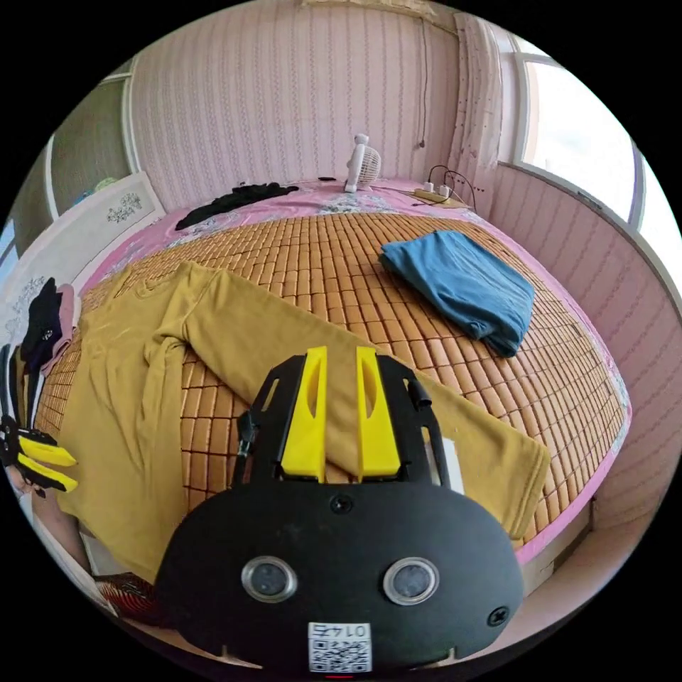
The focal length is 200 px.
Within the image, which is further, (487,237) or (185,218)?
(185,218)

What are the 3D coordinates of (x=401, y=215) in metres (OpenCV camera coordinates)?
(0.219, -0.491, 0.627)

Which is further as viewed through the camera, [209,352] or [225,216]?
[225,216]

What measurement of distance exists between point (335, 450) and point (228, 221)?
3.108 ft

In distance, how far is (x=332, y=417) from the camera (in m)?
0.202

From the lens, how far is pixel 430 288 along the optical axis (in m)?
0.297

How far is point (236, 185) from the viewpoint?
1.213 metres

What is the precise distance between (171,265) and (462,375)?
0.808m

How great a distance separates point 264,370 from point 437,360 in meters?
0.223

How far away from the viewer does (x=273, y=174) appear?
121.1 centimetres

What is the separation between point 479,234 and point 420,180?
1.304 m

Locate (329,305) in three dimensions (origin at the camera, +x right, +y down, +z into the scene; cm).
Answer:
(-2.0, -6.6, 31.1)

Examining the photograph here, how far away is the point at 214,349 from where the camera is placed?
0.818ft

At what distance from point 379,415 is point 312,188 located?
1.314 m

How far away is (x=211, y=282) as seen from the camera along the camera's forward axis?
1.111ft

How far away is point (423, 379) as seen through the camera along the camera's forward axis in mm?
224

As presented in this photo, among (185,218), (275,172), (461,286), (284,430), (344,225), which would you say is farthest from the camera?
(275,172)

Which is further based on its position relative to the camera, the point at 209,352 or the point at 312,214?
the point at 312,214

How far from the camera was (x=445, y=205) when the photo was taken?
2.578 ft

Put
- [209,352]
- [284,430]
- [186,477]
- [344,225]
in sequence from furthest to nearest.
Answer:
1. [344,225]
2. [209,352]
3. [186,477]
4. [284,430]

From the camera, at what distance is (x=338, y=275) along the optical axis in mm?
365

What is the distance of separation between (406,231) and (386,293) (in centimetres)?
34.0

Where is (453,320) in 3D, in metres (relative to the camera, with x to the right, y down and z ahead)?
(0.176, -0.042, 0.283)
